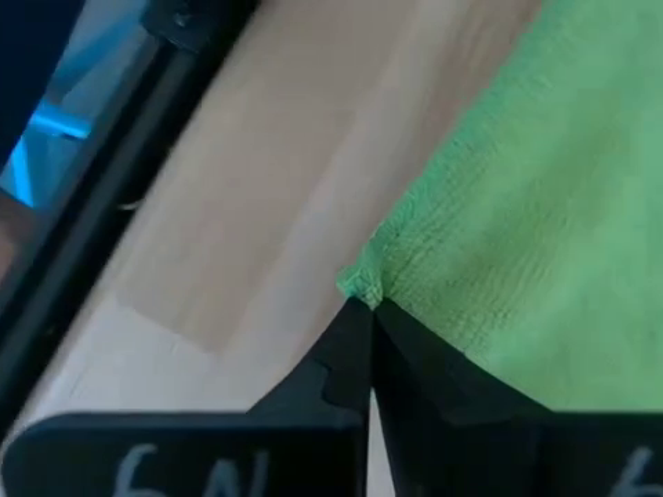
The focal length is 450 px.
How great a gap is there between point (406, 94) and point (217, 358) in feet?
0.342

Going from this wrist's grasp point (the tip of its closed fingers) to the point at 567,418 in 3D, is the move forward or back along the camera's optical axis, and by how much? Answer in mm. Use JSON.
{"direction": "back", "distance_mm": 72}

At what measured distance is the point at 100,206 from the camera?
143 millimetres

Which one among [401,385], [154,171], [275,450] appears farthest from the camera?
[154,171]

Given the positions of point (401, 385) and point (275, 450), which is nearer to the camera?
point (275, 450)

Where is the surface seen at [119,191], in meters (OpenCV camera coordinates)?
(-0.068, -0.018, 0.144)

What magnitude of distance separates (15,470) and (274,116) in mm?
126

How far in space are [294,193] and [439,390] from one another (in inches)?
3.63

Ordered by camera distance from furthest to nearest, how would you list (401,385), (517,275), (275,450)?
(517,275), (401,385), (275,450)

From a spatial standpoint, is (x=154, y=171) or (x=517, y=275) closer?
(x=517, y=275)

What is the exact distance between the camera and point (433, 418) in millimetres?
67

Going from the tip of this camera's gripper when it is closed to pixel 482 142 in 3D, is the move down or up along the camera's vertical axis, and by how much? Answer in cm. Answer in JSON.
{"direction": "up", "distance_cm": 4.9}

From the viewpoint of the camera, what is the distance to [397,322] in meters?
0.090

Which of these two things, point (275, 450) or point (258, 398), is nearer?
point (275, 450)

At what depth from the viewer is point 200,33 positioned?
14.1cm

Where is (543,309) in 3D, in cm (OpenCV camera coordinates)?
(6.0, 1.7, 12.5)

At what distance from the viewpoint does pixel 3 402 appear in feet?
0.464

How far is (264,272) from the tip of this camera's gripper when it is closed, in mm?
49

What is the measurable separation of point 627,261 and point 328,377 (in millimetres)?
107

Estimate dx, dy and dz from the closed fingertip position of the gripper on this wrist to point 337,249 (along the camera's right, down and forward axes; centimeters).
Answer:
(-0.9, -1.9, 3.5)

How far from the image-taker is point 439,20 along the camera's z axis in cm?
14.7

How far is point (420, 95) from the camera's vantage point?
0.146 metres

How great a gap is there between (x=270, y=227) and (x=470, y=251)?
2.45 inches

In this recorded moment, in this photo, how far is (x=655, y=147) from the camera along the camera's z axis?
0.433 ft

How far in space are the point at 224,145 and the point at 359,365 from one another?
10.0cm

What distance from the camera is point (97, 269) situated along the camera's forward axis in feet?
0.480

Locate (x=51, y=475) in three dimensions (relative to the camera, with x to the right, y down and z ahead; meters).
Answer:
(-0.023, 0.019, 0.038)
